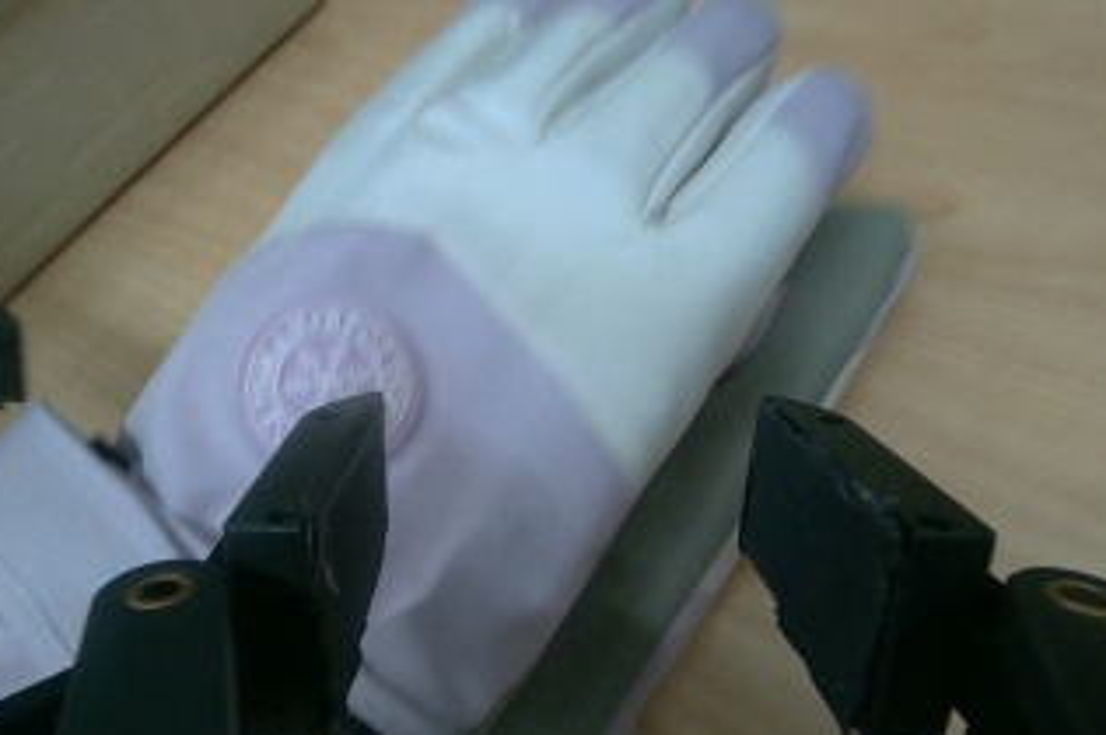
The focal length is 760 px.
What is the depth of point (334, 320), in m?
0.127
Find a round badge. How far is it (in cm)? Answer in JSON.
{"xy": [330, 355], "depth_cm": 12.5}
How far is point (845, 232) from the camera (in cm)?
18.0
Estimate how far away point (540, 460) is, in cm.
11.7
